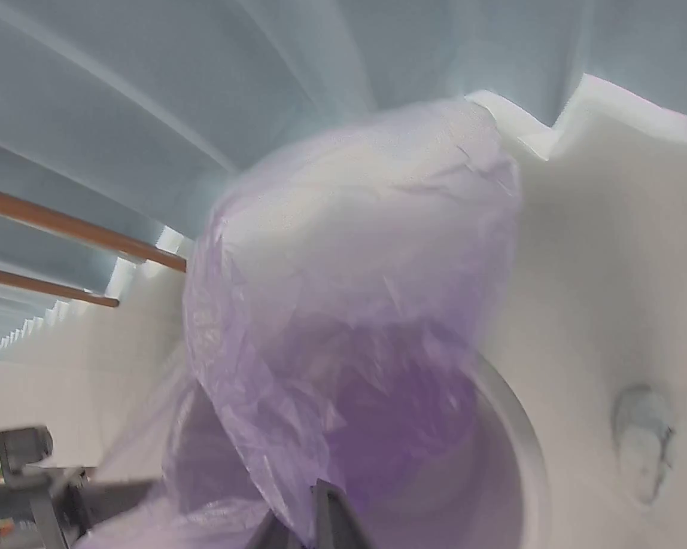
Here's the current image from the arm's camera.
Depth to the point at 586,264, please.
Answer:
Relative to the camera, the point at 586,264 sits at a depth of 12.6 inches.
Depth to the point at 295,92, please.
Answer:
Relative to the camera, the point at 295,92 sits at a depth of 15.6 inches.
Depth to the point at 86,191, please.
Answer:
Relative to the camera, the point at 86,191 sits at a depth of 14.7 inches.
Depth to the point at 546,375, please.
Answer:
Relative to the camera, the point at 546,375 sits at a depth of 11.8 inches.
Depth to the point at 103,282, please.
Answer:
Relative to the camera, the point at 103,282 sits at a depth of 25.4 inches.
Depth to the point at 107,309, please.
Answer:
Relative to the camera, the point at 107,309 sits at a depth of 26.9 inches.
